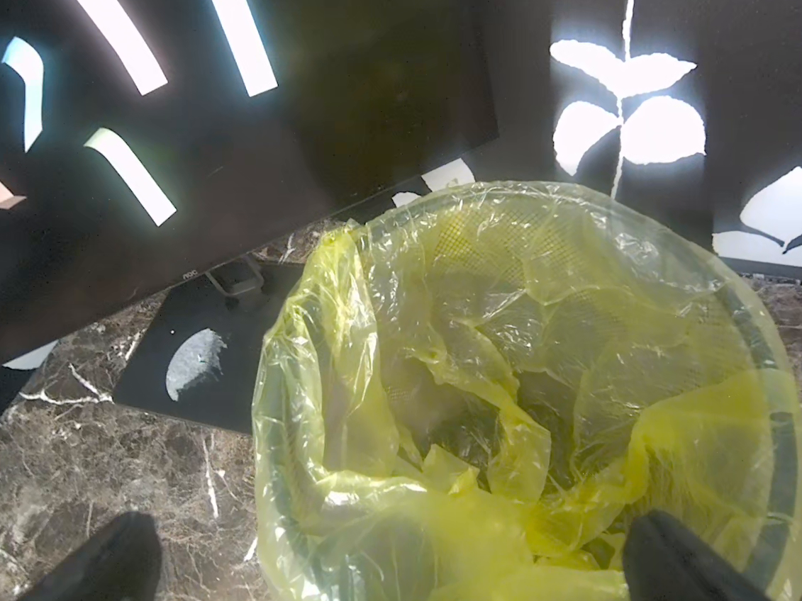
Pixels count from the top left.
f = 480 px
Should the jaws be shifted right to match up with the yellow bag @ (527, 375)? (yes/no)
yes
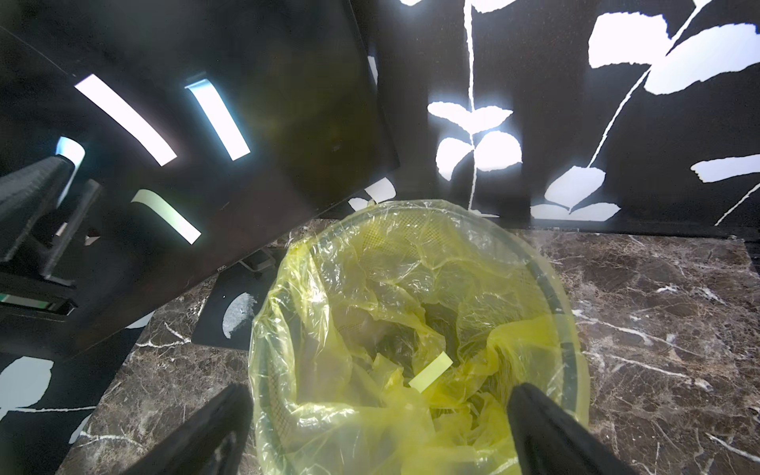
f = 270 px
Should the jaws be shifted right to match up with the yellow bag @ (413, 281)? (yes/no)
yes
